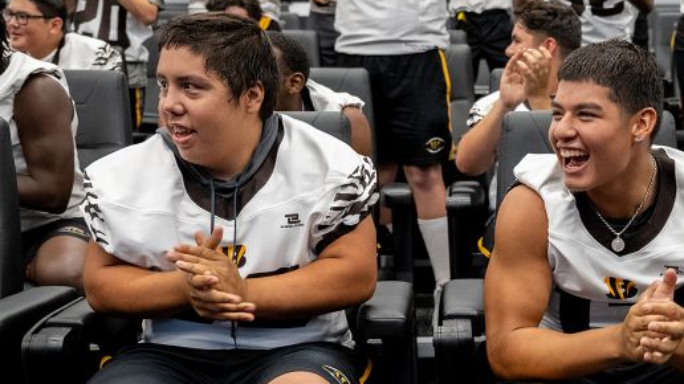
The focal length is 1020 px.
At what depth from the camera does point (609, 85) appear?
5.82ft

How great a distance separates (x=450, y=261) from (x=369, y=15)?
0.93 metres

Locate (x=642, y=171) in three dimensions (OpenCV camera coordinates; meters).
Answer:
(0.56, -0.04, 1.85)

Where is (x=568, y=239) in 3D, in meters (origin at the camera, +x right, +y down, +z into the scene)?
(0.41, 0.09, 1.83)

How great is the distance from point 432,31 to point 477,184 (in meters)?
0.84

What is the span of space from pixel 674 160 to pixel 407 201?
1.38 m

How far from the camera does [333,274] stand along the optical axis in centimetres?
191

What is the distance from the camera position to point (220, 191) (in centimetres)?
199

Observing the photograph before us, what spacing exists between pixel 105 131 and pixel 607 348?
72.0 inches

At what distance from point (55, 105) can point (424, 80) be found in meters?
1.36

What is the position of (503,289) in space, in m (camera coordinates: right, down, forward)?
(0.29, 0.17, 1.80)

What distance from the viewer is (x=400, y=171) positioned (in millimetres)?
4165

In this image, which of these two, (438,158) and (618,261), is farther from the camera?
(438,158)

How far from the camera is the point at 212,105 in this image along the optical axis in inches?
75.9

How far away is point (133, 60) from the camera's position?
464 cm

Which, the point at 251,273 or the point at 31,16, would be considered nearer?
the point at 251,273

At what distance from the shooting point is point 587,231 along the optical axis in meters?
1.84

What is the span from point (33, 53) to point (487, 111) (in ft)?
5.08

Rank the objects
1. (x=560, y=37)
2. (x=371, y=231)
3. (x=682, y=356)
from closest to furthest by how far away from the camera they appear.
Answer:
(x=682, y=356)
(x=371, y=231)
(x=560, y=37)

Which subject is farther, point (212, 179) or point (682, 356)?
point (212, 179)

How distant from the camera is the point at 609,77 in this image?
178 cm

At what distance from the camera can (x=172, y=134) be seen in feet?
6.41

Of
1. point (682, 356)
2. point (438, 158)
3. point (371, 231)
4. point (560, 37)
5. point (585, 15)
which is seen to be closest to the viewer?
point (682, 356)
